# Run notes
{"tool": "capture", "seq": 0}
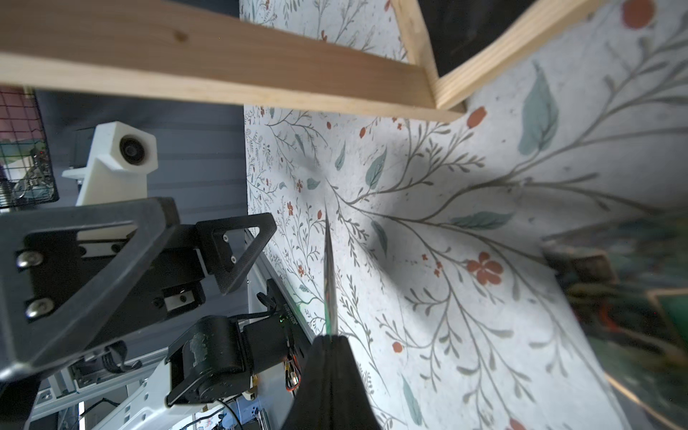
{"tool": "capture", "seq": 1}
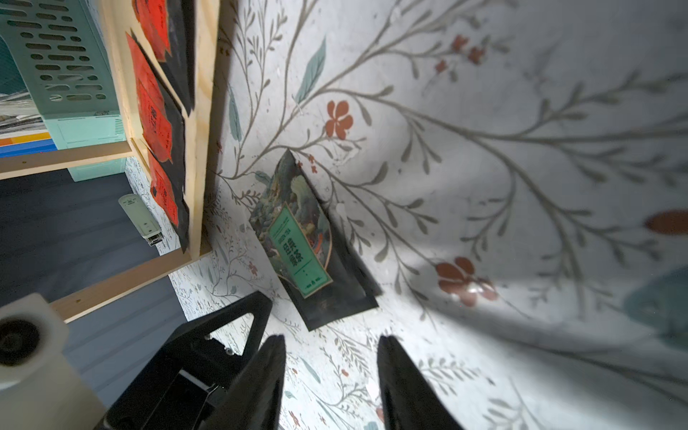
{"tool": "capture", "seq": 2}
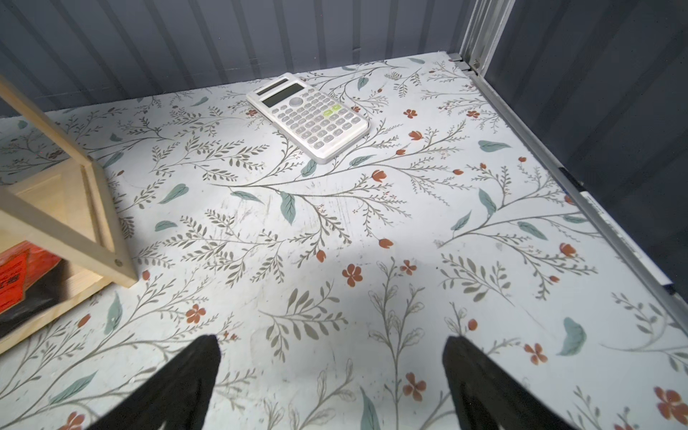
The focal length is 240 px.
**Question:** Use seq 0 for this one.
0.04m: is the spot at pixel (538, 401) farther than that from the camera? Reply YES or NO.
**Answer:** YES

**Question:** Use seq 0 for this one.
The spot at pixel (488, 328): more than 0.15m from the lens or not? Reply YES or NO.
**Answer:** NO

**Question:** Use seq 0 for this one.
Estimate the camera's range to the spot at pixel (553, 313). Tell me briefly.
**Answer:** The scene depth at the spot at pixel (553, 313) is 0.095m.

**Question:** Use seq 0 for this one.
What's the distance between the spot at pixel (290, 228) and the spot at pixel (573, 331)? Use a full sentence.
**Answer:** The distance from the spot at pixel (290, 228) to the spot at pixel (573, 331) is 0.282m.

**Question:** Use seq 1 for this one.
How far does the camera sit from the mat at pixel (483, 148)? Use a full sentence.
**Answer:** The distance from the camera to the mat at pixel (483, 148) is 0.070m.

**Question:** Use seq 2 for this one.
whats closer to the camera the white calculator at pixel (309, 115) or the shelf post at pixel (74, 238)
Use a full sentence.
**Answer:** Comparing the white calculator at pixel (309, 115) with the shelf post at pixel (74, 238), the nearer to the camera is the shelf post.

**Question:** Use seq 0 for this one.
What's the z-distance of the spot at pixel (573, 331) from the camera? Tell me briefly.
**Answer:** The scene depth at the spot at pixel (573, 331) is 0.090m.

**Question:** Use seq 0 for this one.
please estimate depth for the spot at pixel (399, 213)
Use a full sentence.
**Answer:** The spot at pixel (399, 213) lies at roughly 0.158m from the camera.

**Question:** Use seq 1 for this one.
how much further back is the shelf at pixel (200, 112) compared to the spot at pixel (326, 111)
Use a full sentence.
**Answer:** How much farther the shelf at pixel (200, 112) is than the spot at pixel (326, 111) from the camera: 0.034m.

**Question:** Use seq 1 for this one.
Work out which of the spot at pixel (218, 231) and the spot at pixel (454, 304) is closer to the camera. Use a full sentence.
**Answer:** Measured from the camera, the closer of the spot at pixel (218, 231) and the spot at pixel (454, 304) is the spot at pixel (454, 304).

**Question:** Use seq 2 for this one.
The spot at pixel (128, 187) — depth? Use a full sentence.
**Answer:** From the lens, the spot at pixel (128, 187) is about 0.272m away.

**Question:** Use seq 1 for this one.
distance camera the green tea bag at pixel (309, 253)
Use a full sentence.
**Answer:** Along the camera's viewing axis, the green tea bag at pixel (309, 253) is 0.139m out.

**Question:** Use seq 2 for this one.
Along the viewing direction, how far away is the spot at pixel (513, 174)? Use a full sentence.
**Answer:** In camera coordinates, the spot at pixel (513, 174) has a depth of 0.245m.

